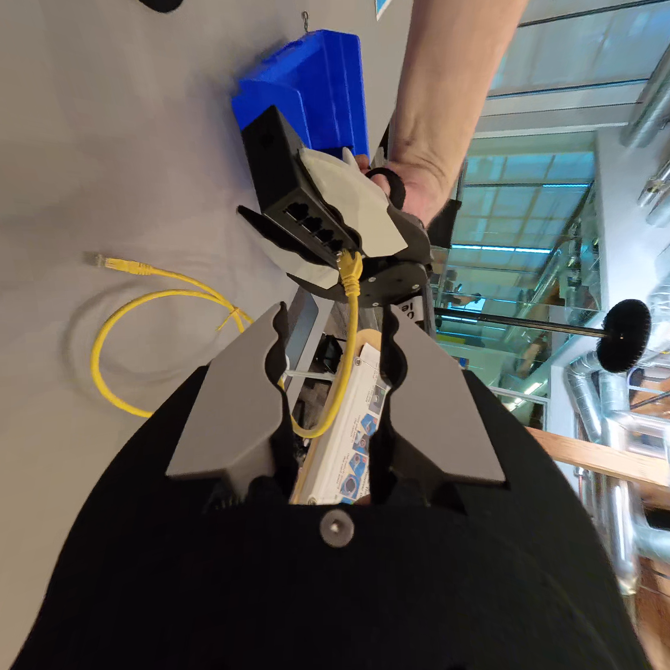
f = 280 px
shallower of the spot at pixel [464, 510] and the spot at pixel [266, 315]: the spot at pixel [464, 510]
camera range to the spot at pixel [13, 419]: 211 millimeters
greater camera distance (the spot at pixel [320, 321], the spot at pixel [206, 205]): the spot at pixel [320, 321]
estimated depth of the spot at pixel [617, 459]: 2133 millimeters
depth to the spot at pixel [543, 594]: 43 millimeters
distance the spot at pixel [617, 459] to the spot at pixel [266, 315]: 3109 millimeters
